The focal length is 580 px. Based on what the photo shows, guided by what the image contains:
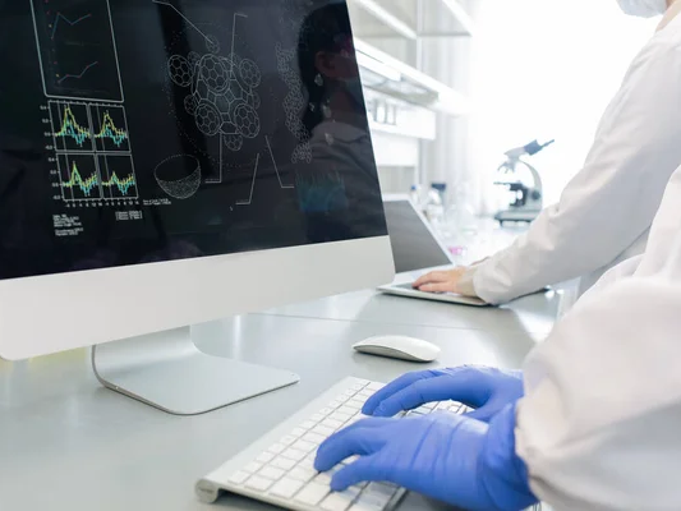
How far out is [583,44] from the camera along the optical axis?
3.49 m

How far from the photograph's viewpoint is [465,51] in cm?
382

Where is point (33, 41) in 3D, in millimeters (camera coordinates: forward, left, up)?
(551, 287, 200)

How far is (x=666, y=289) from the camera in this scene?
0.43m

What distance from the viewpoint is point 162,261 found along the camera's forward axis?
2.05 ft

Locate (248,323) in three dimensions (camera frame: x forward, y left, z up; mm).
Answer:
(1075, 169, -126)

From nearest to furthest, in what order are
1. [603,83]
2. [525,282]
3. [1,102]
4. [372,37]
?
[1,102]
[525,282]
[372,37]
[603,83]

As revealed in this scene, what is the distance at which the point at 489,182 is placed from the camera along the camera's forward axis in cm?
380

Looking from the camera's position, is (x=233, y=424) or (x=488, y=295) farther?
(x=488, y=295)

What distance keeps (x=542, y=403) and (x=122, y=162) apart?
0.47 meters

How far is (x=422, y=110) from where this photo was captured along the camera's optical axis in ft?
12.0

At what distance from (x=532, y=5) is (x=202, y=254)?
3579mm

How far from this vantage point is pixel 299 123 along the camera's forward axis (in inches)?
32.6

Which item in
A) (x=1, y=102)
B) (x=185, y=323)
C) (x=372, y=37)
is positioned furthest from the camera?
(x=372, y=37)

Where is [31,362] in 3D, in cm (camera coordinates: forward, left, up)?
(82, 43, -15)

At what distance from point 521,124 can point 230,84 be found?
330 cm

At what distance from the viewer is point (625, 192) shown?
44.5 inches

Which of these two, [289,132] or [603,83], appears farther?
[603,83]

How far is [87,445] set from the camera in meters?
0.56

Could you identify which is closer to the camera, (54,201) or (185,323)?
(54,201)

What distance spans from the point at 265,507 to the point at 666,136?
1.01 metres

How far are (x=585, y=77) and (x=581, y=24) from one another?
0.31m

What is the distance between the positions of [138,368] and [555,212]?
2.88ft
